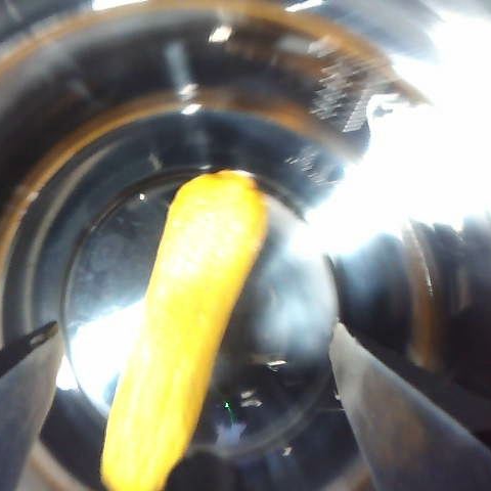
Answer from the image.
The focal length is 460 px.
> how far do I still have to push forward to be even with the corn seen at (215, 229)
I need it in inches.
Approximately 1.7 inches.
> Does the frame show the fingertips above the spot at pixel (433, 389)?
Yes.
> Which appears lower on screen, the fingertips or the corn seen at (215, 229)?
The fingertips.
